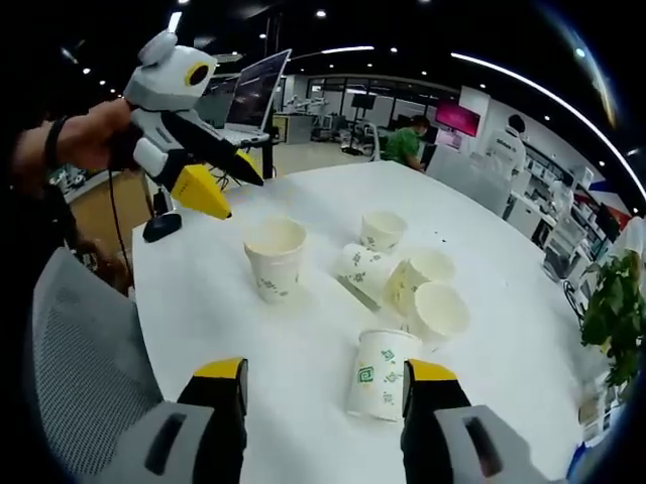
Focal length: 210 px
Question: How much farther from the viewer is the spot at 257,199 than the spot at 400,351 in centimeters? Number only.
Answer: 33.8

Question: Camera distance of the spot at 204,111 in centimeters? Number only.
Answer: 360.7

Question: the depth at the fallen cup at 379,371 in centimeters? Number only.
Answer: 16.3

